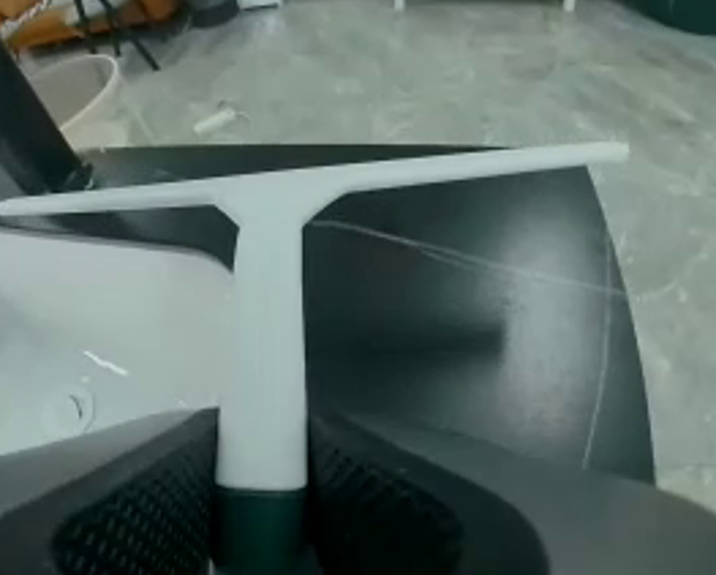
- depth check: pixel (72, 53) beyond pixel (461, 83)? True or false?
- true
- depth check: pixel (404, 222) beyond pixel (518, 134)? True or false?
- false
- depth check: pixel (442, 94) beyond pixel (632, 442)? True or false?
- true
- Give me the range from the camera to pixel (518, 380).
- around 0.19 m
- How far is it from pixel (518, 134) over to pixel (632, 442)?
- around 1.33 m
